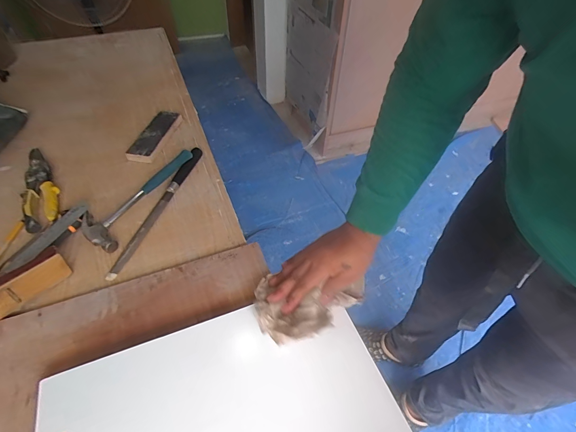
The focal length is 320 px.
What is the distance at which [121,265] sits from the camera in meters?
0.533

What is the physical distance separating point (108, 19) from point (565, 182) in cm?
185.3

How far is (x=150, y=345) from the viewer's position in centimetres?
42.1

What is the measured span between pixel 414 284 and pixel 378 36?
3.508 feet

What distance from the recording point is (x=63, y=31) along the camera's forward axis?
1495 mm

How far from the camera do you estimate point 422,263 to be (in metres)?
1.253

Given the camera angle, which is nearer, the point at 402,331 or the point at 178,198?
the point at 178,198

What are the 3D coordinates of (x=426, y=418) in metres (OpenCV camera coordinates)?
(0.369, 0.537, 0.854)

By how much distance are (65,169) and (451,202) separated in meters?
1.439

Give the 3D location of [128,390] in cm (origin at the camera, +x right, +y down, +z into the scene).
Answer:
(-19.3, 21.1, 38.9)

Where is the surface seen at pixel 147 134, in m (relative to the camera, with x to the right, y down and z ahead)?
(-0.322, -0.186, 0.738)

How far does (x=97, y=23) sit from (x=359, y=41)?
1185 millimetres

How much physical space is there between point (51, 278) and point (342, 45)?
1238mm

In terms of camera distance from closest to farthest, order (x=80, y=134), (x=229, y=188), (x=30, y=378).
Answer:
(x=30, y=378), (x=80, y=134), (x=229, y=188)

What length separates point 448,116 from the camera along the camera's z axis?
0.384 meters

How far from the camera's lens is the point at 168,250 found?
1.813ft

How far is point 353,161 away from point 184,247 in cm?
120.2

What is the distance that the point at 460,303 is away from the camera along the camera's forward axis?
2.317 feet

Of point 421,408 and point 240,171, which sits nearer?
point 421,408

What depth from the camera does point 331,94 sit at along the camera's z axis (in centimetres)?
138.7

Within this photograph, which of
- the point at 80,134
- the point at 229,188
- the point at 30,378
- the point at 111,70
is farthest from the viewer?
the point at 229,188

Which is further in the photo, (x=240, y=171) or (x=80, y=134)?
(x=240, y=171)

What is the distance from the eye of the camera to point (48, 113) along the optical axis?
79.0cm
